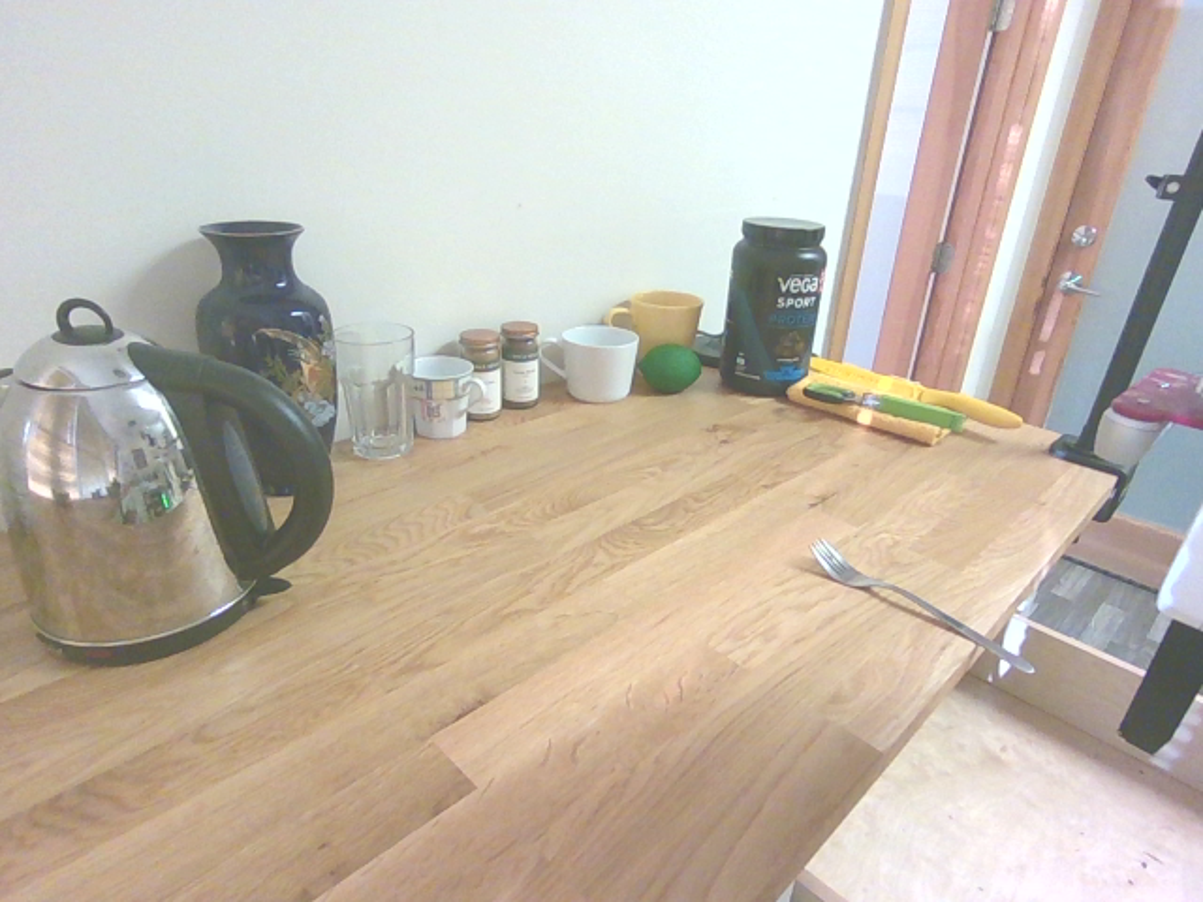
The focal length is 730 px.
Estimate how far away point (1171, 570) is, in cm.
31.2
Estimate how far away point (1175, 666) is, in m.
0.35
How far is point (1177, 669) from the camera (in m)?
0.35
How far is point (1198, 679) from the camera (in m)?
0.35
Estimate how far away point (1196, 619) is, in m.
0.31
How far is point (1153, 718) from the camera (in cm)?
37.3
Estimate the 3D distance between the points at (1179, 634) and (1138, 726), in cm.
6.5
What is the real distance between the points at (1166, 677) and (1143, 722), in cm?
3.3
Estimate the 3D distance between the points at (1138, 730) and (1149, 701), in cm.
2.1
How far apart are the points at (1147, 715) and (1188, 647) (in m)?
0.05
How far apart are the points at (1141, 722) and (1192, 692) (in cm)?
3.5
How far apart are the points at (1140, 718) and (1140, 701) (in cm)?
1.1
